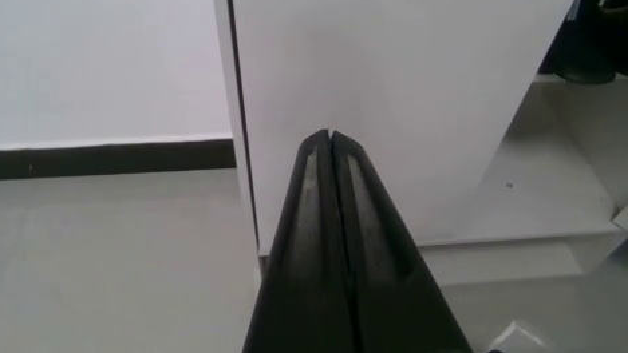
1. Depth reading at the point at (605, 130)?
53.3 cm.
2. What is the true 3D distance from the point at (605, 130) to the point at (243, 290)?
48.9 cm.
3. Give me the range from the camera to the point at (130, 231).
60.2 cm.
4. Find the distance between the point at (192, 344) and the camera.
52.5 cm.
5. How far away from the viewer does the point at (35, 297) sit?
54.4 cm.
